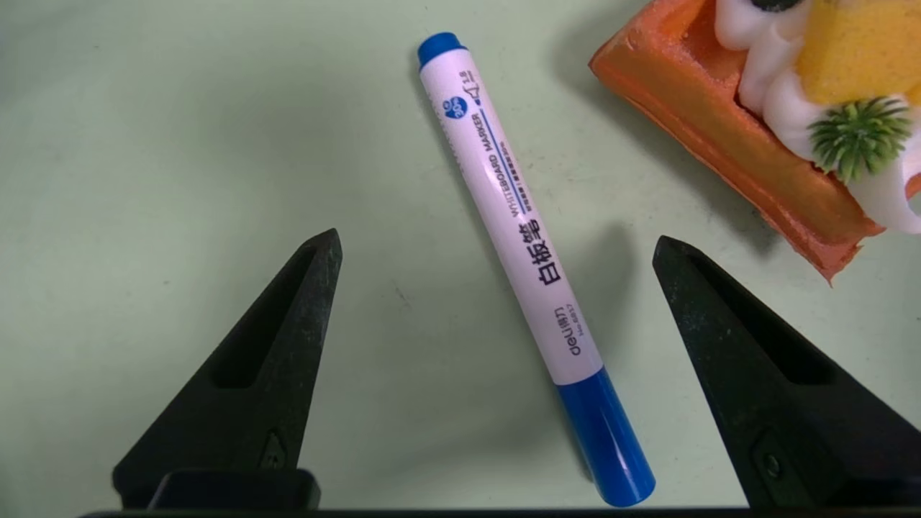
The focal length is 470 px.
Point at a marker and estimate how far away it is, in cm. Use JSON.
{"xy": [514, 230], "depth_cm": 12.9}
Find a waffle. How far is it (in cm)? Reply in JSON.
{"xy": [719, 136], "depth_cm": 11.2}
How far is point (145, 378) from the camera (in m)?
0.16
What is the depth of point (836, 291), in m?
0.14
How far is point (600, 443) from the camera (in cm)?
13.0
